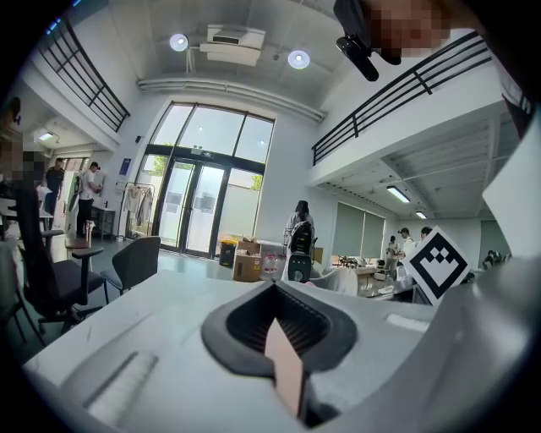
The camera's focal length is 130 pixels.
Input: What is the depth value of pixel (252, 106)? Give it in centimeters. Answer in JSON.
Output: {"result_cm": 291.4}
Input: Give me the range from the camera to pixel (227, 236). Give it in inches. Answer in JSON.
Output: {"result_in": 116.8}
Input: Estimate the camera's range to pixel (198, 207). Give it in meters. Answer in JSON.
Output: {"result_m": 2.800}
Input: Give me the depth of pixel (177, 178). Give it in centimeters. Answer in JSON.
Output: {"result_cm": 266.4}
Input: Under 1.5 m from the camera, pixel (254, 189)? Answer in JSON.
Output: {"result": false}
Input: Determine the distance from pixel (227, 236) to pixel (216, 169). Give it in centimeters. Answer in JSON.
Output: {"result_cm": 168.1}
